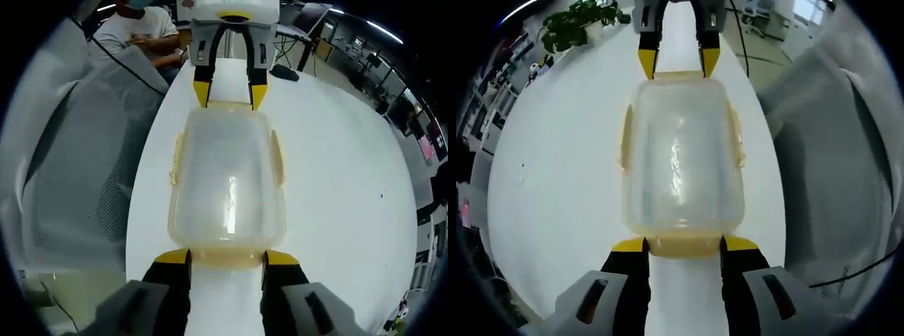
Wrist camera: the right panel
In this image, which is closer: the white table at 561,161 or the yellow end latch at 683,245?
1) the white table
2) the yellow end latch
2
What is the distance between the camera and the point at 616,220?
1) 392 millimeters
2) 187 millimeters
2
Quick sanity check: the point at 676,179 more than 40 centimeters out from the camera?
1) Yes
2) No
2
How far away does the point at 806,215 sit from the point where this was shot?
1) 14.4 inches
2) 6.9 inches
2
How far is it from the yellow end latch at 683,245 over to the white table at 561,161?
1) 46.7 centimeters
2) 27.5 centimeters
2
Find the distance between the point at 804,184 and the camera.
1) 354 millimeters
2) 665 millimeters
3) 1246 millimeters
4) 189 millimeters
4
